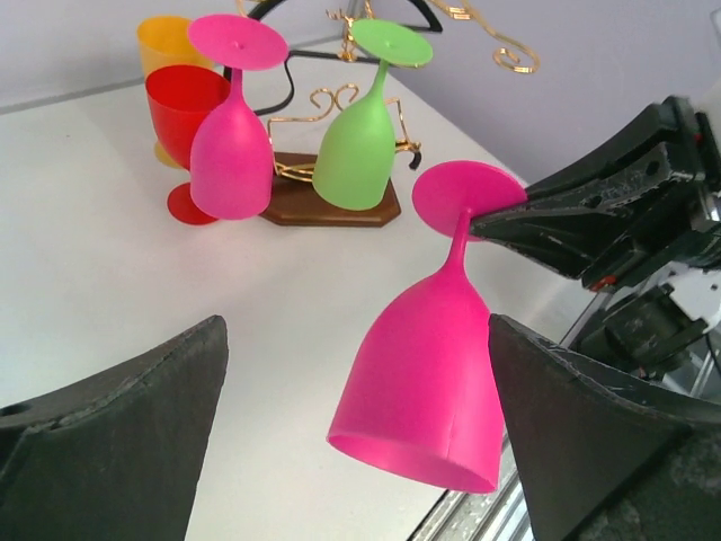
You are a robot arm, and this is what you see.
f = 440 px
Question: Test item: indicate whether the stem near x=456, y=256 is located left or right of the gripper.
Answer: Right.

Question: What's the approach-axis offset to the stem near x=456, y=256 from the fingertips?
Answer: 9.1 cm.

